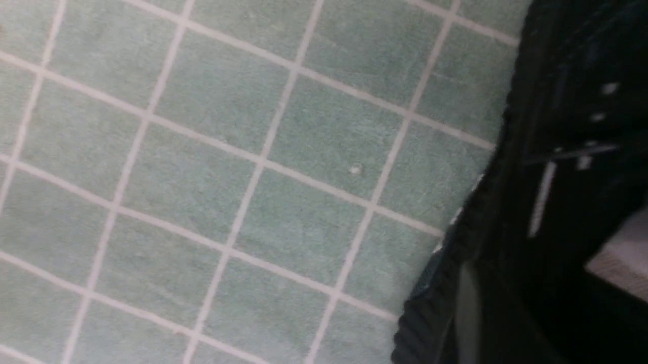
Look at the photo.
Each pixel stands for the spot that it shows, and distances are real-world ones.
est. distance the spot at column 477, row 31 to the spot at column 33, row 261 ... 203 mm
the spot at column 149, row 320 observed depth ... 193 mm
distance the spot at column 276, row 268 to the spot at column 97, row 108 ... 97 mm
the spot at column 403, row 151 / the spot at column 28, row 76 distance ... 156 mm
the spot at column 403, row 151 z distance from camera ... 180 mm
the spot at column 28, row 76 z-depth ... 189 mm
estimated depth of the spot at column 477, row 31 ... 175 mm
